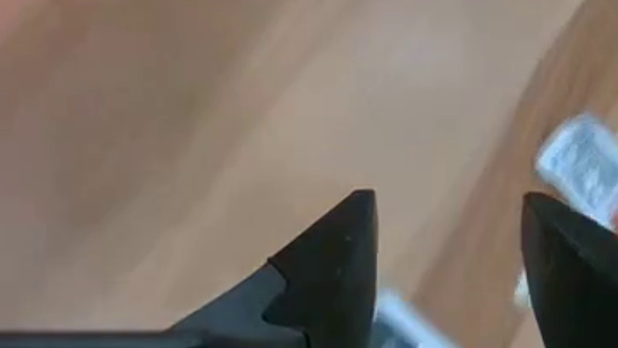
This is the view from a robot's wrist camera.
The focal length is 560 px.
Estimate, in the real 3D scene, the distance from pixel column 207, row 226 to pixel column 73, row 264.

about 3.7 centimeters

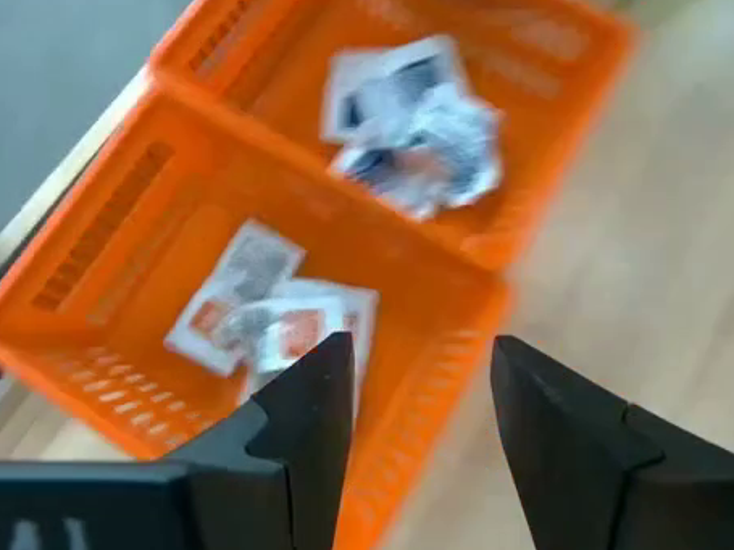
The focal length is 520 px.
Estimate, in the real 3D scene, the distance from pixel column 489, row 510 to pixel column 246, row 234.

about 15.4 centimeters

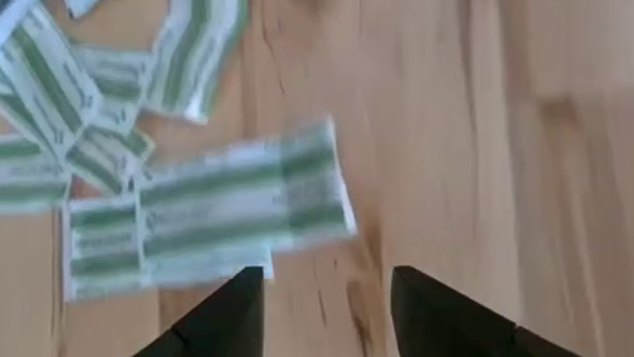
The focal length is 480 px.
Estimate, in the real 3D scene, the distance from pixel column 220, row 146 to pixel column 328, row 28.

about 6.0 centimeters

